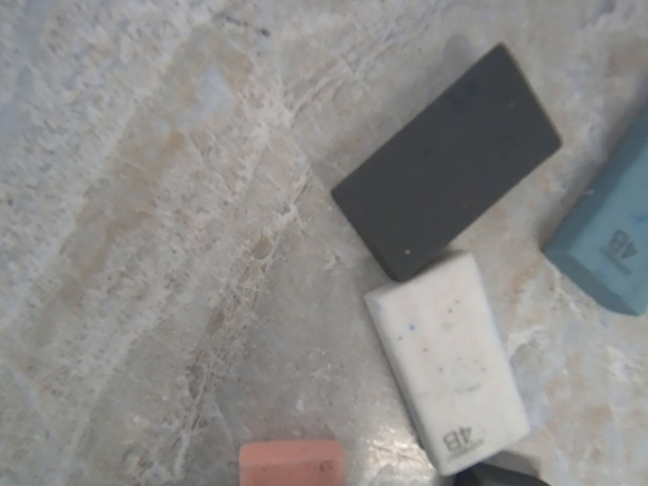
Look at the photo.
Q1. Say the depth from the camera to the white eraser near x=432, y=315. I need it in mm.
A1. 83

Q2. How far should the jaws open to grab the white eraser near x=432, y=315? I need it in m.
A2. 0.025

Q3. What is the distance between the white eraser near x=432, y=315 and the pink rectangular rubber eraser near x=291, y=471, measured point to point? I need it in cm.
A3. 4.6

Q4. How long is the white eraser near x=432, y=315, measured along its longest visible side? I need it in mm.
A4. 44

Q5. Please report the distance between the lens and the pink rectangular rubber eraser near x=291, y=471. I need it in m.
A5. 0.086

